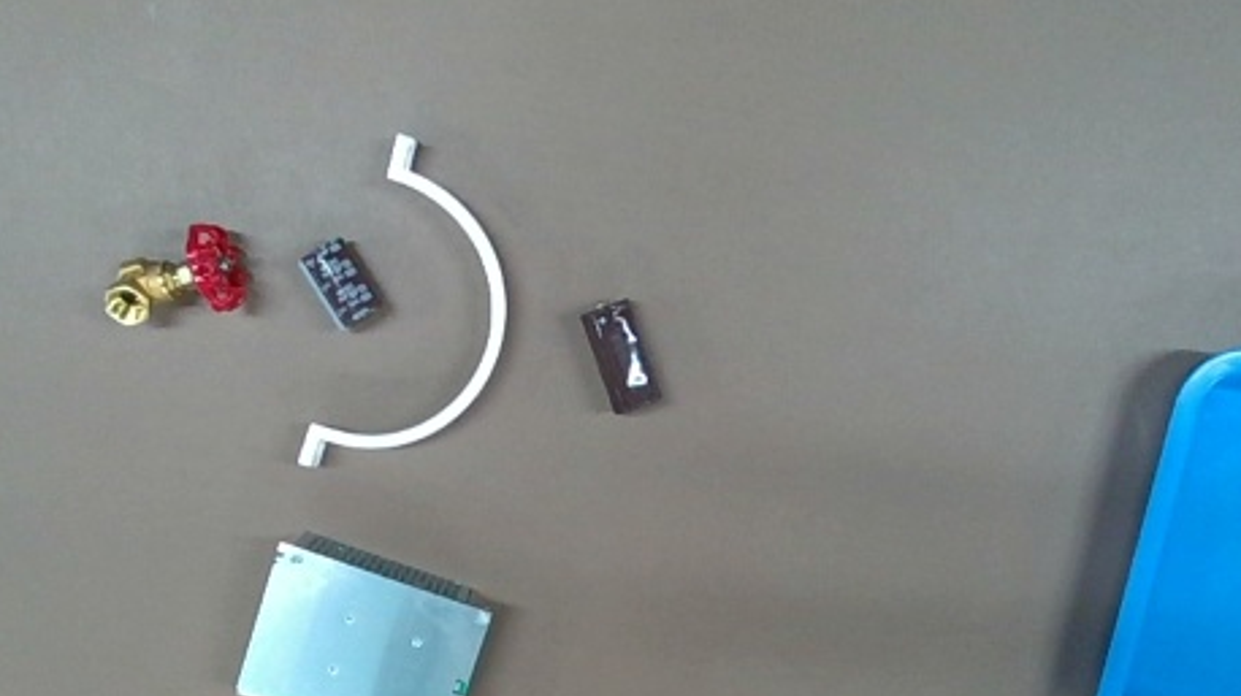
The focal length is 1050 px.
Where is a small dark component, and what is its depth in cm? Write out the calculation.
Location: (611, 329)
Edge pixels: (603, 303), (638, 408)
Apparent span = √((638 - 603)² + (408 - 303)²) = 111 px
Physical span ≈ 6.3 cm
Depth = focal length × physical span / apparent span = 1050 × 6.3 / 111 = 59.6 cm
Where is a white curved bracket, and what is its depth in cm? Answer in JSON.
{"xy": [399, 171], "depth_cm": 58.8}
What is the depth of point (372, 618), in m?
0.61
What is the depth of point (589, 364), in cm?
62.3
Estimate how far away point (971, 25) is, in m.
0.59
